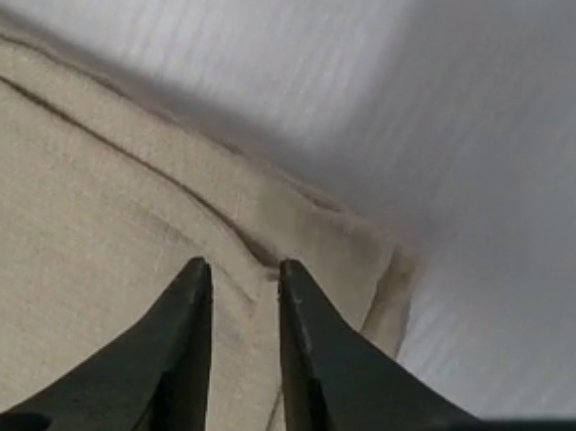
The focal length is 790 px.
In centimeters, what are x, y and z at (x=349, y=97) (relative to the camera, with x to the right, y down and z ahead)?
(1.2, -2.4, 16.1)

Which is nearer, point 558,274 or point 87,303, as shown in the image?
point 558,274

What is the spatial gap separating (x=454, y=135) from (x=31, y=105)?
10.1cm

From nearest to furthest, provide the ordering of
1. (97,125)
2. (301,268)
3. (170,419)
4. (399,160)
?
(170,419), (301,268), (399,160), (97,125)

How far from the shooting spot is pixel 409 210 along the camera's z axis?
0.538ft

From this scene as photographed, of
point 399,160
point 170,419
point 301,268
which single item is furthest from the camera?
point 399,160

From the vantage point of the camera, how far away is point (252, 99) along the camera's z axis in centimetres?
16.9

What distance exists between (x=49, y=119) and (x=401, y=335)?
96mm

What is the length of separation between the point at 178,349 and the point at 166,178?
84mm

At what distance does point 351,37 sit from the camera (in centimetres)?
15.8

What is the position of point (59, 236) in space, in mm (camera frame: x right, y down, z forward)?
(-58, 5, 197)

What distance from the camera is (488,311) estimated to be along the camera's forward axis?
0.164m

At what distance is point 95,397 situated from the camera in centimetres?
8.3

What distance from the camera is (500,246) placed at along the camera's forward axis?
0.523 ft

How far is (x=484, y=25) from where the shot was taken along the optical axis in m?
0.148

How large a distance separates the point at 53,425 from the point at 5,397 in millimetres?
160

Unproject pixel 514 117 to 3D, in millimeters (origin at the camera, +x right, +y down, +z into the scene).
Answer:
(43, -19, 151)

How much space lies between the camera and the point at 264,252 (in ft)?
0.566

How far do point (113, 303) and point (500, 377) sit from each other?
0.093 metres

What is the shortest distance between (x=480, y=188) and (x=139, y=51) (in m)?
0.080

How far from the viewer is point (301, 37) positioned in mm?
162

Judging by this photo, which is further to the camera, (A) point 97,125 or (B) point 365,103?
(A) point 97,125

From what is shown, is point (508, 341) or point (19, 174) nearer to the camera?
point (508, 341)
